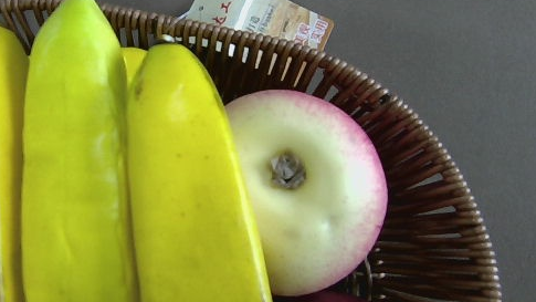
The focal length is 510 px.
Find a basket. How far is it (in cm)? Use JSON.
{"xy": [429, 270], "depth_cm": 21.8}
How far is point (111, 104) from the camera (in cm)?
16.1
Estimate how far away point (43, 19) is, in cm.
24.3
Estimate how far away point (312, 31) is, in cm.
26.2
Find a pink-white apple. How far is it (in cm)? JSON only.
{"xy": [311, 164], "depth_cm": 17.8}
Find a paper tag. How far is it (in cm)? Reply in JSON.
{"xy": [234, 3], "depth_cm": 26.2}
